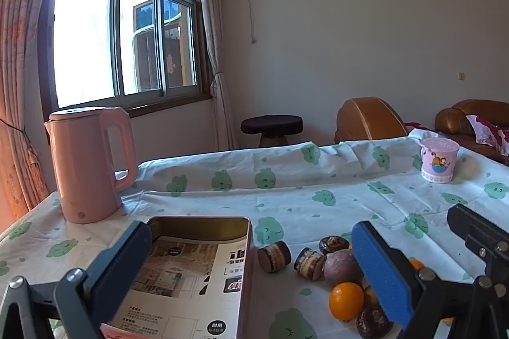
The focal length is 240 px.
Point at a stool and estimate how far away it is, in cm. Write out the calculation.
Location: (273, 128)
Edges: (244, 132), (302, 128)
Span in pixels = sqrt((302 - 244)**2 + (132 - 128)**2) = 58 px
Physical span ~ 53.8 cm
Distance from the camera = focal length * physical span / span in pixels = 240 * 53.8 / 58 = 222.6 cm
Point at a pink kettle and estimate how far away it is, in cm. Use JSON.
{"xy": [88, 186], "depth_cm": 38.1}
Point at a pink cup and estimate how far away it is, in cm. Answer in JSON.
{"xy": [438, 150], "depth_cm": 40.2}
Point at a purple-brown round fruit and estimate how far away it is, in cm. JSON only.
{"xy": [341, 268], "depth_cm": 21.4}
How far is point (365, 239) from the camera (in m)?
0.095
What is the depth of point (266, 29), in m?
2.391
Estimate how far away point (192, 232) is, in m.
0.331
